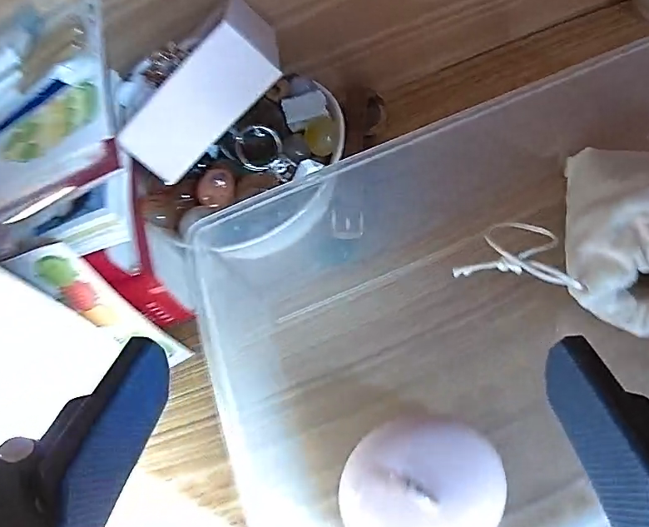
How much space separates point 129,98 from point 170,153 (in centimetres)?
3.3

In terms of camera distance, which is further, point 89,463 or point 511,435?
point 511,435

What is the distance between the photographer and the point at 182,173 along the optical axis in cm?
20.5

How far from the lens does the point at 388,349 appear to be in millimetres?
231

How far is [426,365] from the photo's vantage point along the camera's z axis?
0.223m

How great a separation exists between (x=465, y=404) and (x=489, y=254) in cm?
7.3

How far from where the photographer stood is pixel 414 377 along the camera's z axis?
0.223 meters

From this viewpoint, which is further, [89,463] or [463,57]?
[463,57]

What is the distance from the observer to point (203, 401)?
24.3 cm

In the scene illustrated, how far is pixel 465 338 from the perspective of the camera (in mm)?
224

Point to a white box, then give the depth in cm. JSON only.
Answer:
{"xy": [201, 88], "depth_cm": 18.6}

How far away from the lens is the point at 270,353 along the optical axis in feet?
0.787

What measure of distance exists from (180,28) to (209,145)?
0.254 feet

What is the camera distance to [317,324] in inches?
9.57

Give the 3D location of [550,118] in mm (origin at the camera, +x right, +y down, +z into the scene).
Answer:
(98, -61, 199)

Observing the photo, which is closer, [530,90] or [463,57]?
[530,90]

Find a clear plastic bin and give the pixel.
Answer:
[277, 216]

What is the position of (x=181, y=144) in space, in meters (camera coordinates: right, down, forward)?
(-0.059, -0.047, 0.197)

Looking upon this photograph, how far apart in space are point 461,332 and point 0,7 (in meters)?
0.260
